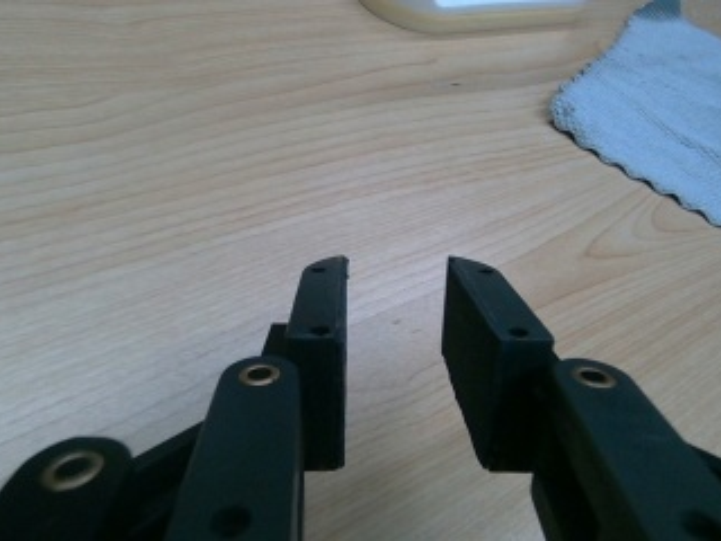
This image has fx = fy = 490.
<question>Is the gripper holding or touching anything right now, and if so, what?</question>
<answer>Nothing, it's empty</answer>
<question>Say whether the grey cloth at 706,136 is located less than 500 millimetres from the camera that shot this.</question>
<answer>yes</answer>
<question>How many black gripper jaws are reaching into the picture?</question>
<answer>Two jaws</answer>
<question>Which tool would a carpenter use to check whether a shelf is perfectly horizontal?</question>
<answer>A spirit level</answer>
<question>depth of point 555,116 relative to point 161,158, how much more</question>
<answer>76 millimetres</answer>
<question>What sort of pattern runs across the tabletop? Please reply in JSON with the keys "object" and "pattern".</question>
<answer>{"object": "tabletop", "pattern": "wood grain"}</answer>
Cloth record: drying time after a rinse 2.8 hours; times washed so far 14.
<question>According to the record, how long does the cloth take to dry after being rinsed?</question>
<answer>The cloth takes 2.8 hours to dry after a rinse.</answer>
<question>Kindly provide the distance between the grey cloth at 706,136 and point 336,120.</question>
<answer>210 millimetres</answer>
